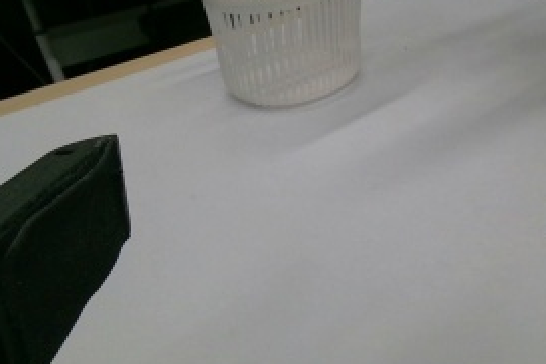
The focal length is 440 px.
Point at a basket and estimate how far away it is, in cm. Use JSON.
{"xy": [283, 33], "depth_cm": 32.9}
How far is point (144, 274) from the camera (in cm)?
22.4
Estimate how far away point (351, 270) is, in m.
0.22
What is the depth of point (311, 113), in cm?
35.4
